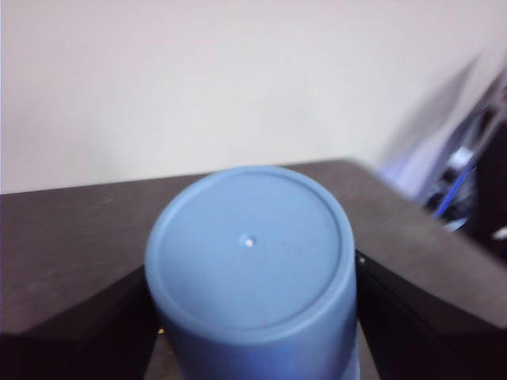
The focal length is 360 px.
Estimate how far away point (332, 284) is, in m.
0.085
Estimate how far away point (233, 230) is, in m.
0.097
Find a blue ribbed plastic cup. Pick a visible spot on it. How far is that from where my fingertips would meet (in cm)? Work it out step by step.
Where the fingertips would meet: pixel (259, 263), depth ≈ 13.3 cm
Blue ribbed plastic cup: pixel (250, 275), depth ≈ 8.8 cm
Forward = object depth - fingertip depth = 8.8 - 13.3 = -4.5 cm
Right of the fingertips ≈ -0.2 cm
Down from the fingertips ≈ -0.6 cm
Straight-line distance = √(forward² + right² + down²) = √((-4.5)² + (-0.2)² + (-0.6)²) = 4.5 cm
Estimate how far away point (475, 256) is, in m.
0.838
